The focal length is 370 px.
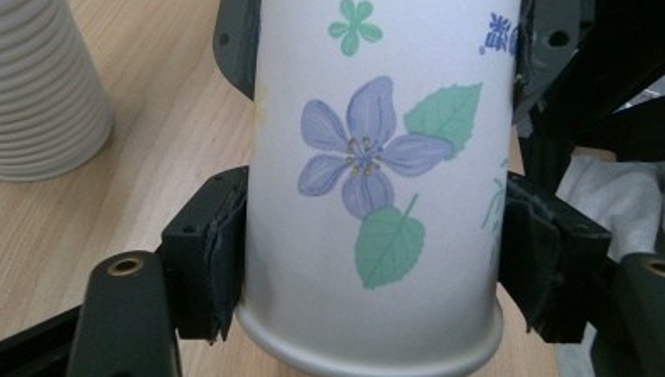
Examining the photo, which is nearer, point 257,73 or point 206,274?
point 206,274

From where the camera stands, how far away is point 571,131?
1.171ft

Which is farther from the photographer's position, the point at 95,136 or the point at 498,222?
the point at 95,136

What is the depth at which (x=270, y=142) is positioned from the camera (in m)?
0.075

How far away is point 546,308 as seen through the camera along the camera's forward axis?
0.249 ft

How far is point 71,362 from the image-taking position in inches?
1.89

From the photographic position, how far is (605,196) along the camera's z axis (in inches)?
10.77

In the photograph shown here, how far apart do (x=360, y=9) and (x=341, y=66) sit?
1.0 cm

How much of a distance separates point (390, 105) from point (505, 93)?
0.083 feet

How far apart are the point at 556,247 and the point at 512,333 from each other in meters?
0.148

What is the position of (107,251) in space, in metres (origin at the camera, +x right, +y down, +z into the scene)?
(-0.108, 0.030, 0.172)

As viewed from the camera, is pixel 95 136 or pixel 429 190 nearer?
pixel 429 190

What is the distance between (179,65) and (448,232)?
23.0 centimetres

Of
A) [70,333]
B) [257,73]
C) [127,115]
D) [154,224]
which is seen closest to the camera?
[70,333]

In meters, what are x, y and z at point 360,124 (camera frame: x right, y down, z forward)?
(0.005, -0.012, 0.067)

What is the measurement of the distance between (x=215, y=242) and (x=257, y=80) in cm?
4.1

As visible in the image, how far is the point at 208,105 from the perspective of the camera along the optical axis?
0.754ft

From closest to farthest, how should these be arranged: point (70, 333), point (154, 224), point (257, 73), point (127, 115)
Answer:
point (70, 333) < point (257, 73) < point (154, 224) < point (127, 115)

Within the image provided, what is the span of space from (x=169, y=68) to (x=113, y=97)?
0.131ft

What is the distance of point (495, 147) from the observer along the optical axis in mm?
72

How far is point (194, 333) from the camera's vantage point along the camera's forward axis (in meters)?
0.076

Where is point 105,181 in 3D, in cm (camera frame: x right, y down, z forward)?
(-11.9, -0.4, 19.0)

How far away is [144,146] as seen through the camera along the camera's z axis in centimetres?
20.5
